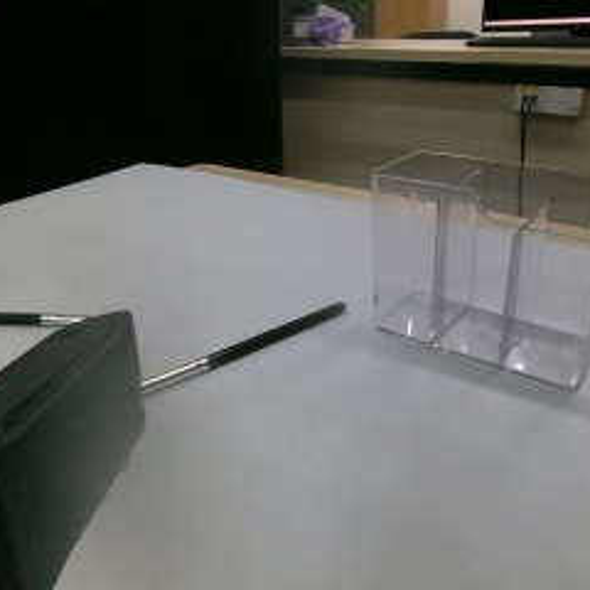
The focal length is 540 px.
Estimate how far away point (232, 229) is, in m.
0.49
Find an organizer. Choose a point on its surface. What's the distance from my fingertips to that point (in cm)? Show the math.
Where the fingertips would meet: pixel (393, 324), depth ≈ 11.2 cm
Organizer: pixel (500, 261), depth ≈ 27.2 cm
Forward = object depth − fingertip depth = 27.2 − 11.2 = 16.0 cm
Right of the fingertips ≈ 6.7 cm
Down from the fingertips ≈ -2.3 cm
Total distance = √(forward² + right² + down²) = √(16.0² + 6.7² + (-2.3)²) = 17.5 cm
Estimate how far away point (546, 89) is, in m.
1.39
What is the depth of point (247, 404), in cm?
27.8
